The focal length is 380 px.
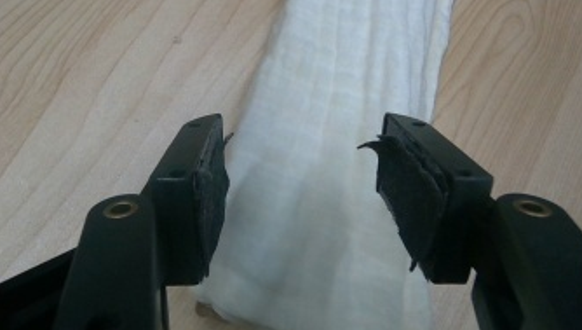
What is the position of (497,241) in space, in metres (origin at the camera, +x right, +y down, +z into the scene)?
(0.037, 0.014, 0.071)

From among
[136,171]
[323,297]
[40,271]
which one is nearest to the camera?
[40,271]

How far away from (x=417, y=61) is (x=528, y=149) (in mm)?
58

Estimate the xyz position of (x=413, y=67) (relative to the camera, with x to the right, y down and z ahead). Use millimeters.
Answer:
(52, -42, 162)

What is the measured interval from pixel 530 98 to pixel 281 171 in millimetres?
120

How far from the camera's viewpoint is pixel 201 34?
0.160 metres

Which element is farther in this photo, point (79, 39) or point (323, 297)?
point (79, 39)

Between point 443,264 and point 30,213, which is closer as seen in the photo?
point 443,264

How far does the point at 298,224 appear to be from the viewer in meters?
0.120

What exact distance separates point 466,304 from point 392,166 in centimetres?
6.8

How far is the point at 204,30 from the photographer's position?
161 millimetres

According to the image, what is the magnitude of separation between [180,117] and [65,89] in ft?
0.154

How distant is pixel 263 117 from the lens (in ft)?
0.458

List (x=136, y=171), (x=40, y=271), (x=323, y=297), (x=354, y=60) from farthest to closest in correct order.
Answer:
(x=354, y=60), (x=136, y=171), (x=323, y=297), (x=40, y=271)

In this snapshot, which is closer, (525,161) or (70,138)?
(70,138)

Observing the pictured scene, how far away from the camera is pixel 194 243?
0.252 feet

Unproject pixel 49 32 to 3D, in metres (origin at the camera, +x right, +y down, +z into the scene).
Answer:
(-0.102, -0.056, 0.151)

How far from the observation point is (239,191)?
124mm

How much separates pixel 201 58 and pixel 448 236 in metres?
0.119

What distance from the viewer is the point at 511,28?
18.3 cm

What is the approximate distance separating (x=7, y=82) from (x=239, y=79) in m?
0.091

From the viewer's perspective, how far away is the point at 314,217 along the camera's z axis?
12.2 cm

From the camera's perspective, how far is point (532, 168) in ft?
0.513
